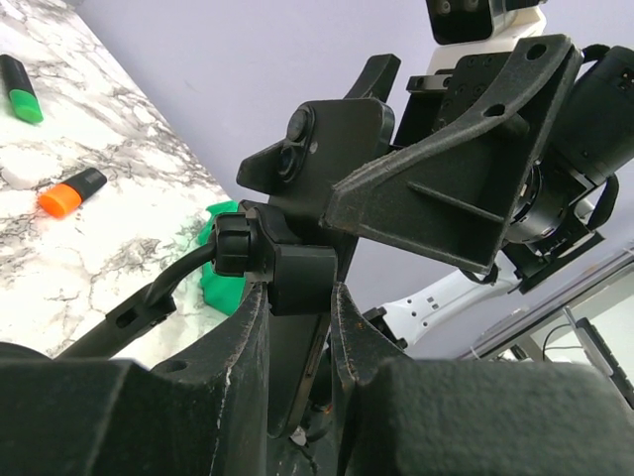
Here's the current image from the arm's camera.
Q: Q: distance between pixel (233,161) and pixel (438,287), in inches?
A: Looks like 19 inches.
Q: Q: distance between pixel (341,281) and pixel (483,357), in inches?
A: Looks like 28 inches.
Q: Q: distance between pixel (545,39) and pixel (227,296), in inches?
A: Looks like 16 inches.
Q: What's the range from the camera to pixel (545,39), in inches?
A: About 6 inches.
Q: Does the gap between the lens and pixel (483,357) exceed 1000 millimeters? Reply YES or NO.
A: NO
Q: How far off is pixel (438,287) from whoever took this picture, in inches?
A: Close to 20 inches.
